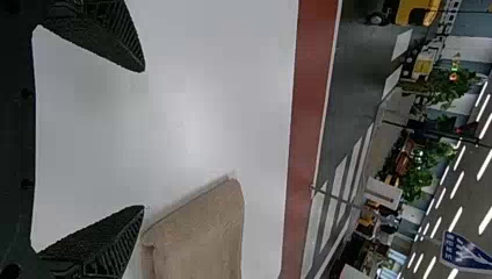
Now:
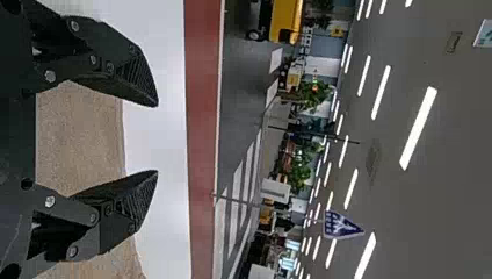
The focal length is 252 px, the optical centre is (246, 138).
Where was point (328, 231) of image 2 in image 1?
[448, 257]
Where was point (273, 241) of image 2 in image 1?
[372, 246]
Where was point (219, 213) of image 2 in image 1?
[316, 206]
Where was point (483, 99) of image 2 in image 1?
out of view
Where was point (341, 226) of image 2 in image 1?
[469, 255]
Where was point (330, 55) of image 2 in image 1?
[482, 34]
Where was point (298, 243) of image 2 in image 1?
[404, 256]
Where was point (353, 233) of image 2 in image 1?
[486, 268]
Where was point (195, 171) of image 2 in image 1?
[296, 162]
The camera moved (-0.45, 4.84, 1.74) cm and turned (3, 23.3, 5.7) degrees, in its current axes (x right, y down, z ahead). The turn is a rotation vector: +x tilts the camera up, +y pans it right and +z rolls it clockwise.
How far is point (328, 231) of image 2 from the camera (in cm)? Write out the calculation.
In image 1: (448, 257)
Lens distortion: small
With the camera's turn undone = (448, 257) rotated by (-3, -23.3, -5.7) degrees = (327, 235)
Parallax in y = 235 − 231 = 4 px, too small to triangulate
Depth by eye ≈ 301.7 cm
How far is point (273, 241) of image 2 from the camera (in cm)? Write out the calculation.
In image 1: (372, 246)
Lens distortion: small
With the camera's turn undone = (372, 246) rotated by (-3, -23.3, -5.7) degrees = (271, 242)
Parallax in x = 271 − 273 = -2 px, too small to triangulate
Depth by eye ≈ 1003.6 cm
